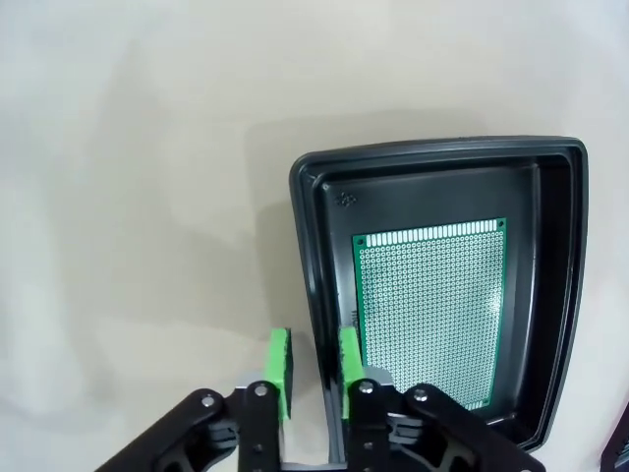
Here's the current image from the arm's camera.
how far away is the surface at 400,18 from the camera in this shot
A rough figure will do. 14 centimetres
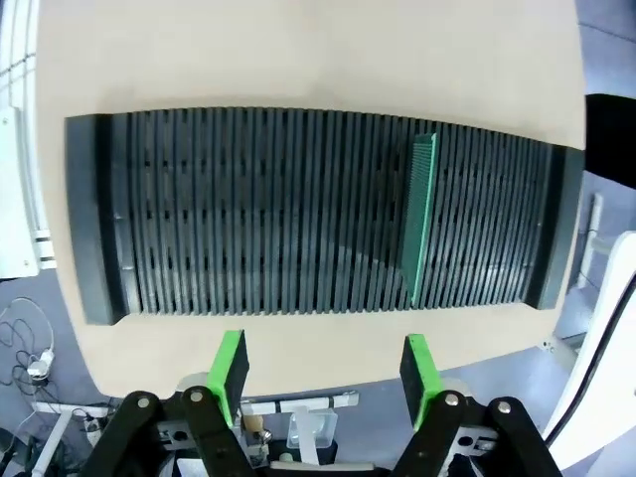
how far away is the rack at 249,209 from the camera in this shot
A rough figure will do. 28 centimetres
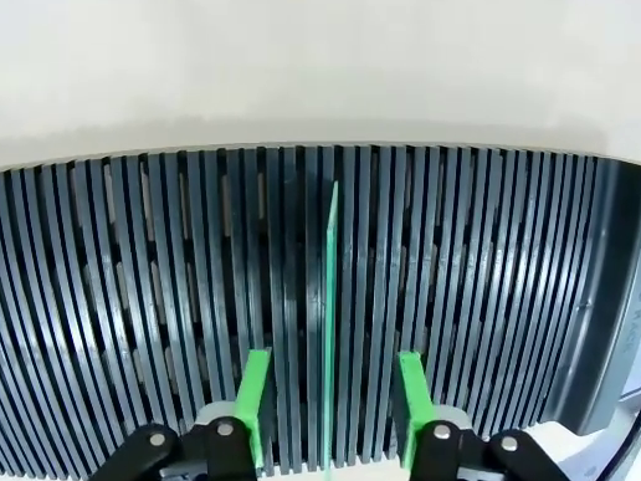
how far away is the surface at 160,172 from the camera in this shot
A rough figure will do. 17 centimetres
